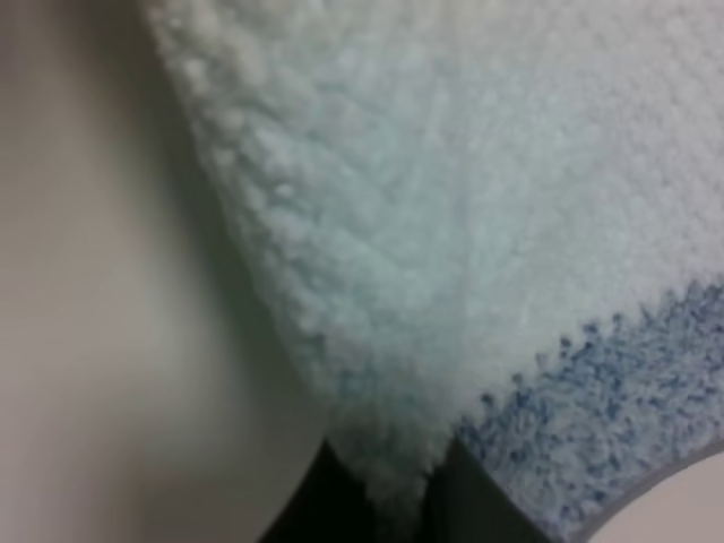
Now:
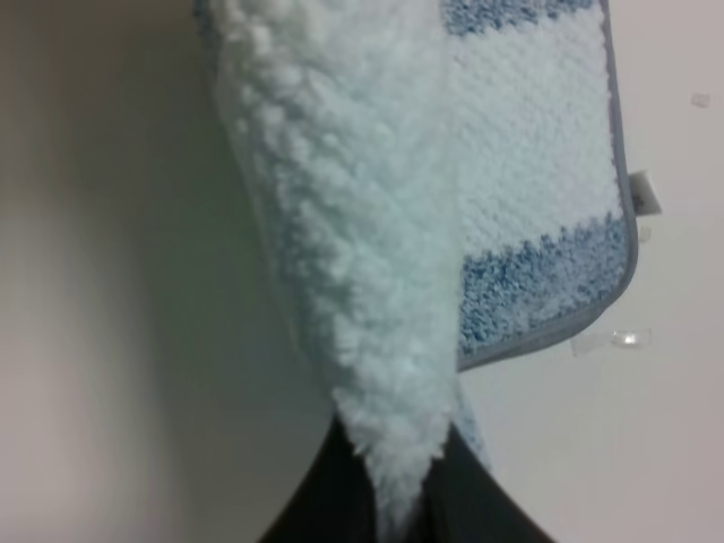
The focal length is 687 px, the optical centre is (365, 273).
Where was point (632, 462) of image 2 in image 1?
out of view
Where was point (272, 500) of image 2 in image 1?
out of view
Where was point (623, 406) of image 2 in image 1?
out of view
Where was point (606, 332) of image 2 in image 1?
out of view
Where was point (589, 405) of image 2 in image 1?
out of view
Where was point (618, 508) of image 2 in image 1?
out of view
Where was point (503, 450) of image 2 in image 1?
out of view
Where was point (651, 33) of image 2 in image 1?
out of view
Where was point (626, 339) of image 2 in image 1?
out of view
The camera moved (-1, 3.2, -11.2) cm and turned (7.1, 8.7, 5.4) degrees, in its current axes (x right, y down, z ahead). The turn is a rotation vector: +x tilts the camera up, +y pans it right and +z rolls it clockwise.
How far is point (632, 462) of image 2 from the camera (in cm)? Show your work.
Match in image 1: out of view, so can't triangulate
Depth by eye ~ 34.9 cm
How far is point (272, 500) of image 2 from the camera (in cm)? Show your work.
Match in image 1: out of view, so can't triangulate
Depth by eye ~ 28.9 cm
